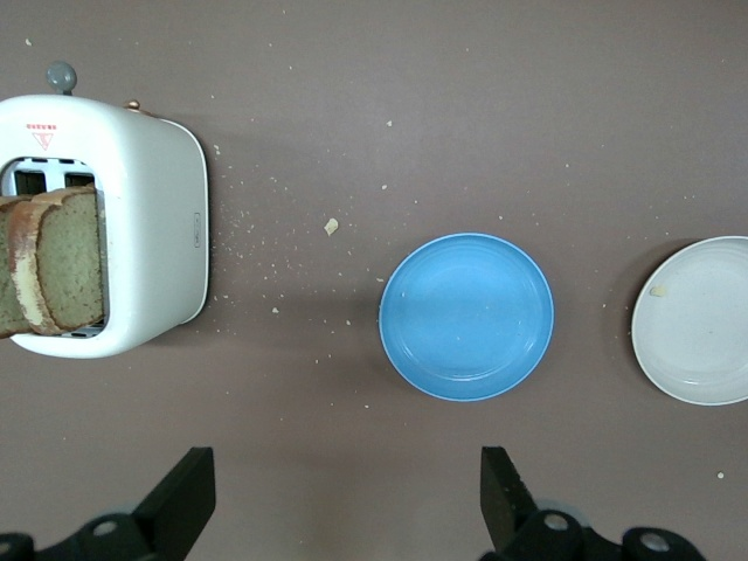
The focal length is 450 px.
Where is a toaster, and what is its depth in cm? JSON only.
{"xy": [61, 140], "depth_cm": 35.9}
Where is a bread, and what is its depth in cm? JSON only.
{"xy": [53, 233], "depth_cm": 32.2}
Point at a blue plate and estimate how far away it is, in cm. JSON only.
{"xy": [465, 310], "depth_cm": 53.3}
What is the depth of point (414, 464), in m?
0.577
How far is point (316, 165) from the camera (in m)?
0.512
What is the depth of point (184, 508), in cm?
12.7
